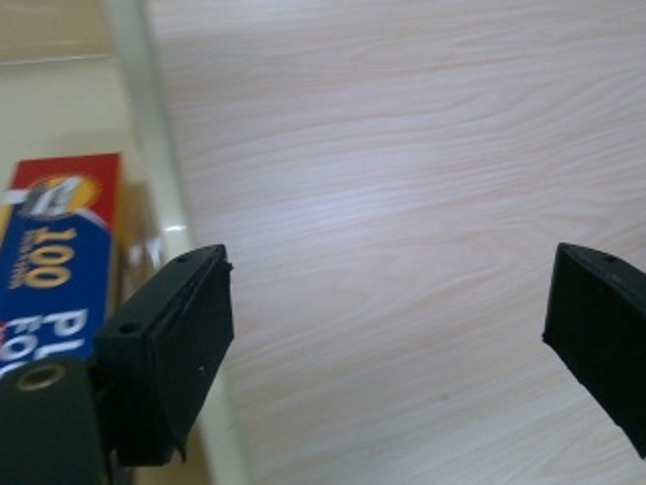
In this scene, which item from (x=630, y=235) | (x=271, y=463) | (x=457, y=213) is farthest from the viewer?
(x=630, y=235)

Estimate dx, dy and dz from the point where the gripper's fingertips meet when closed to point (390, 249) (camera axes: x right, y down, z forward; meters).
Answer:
(0.035, -0.001, 0.213)

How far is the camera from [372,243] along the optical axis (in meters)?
0.322

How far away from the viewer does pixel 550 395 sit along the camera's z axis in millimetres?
333

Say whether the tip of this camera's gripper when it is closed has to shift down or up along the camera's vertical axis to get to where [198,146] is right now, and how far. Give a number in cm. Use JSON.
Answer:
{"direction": "up", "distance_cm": 7.3}

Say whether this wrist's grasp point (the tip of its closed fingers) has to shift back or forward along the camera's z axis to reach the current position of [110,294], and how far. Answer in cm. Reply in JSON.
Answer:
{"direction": "forward", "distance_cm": 7.5}

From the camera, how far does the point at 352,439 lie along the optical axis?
0.295 m

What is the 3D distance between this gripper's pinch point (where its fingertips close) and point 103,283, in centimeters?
13.3

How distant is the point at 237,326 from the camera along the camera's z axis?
29.2cm

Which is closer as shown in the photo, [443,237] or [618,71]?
[443,237]

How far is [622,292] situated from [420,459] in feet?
0.885

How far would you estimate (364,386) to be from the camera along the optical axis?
0.303 m

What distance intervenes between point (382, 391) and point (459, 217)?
0.146m

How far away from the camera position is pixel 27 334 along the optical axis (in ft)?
0.559

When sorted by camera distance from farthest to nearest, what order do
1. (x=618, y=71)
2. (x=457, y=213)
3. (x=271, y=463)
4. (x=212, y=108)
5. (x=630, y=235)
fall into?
(x=618, y=71) > (x=630, y=235) > (x=457, y=213) > (x=212, y=108) > (x=271, y=463)

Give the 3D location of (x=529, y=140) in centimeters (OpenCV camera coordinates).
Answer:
(18.0, -8.9, 37.0)

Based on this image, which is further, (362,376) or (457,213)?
(457,213)

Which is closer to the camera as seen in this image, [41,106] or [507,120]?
[41,106]

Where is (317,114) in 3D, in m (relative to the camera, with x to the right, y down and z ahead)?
(-0.003, -0.097, 0.330)

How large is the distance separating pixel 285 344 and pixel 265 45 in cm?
22.1

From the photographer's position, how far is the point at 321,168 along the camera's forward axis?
32.4 cm

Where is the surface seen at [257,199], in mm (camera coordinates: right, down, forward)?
(-45, -30, 310)

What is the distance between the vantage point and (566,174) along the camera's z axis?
1.222 feet

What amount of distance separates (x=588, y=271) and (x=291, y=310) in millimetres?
234

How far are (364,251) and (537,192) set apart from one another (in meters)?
0.165

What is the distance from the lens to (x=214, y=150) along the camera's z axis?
0.308 meters

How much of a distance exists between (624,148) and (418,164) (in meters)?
0.214
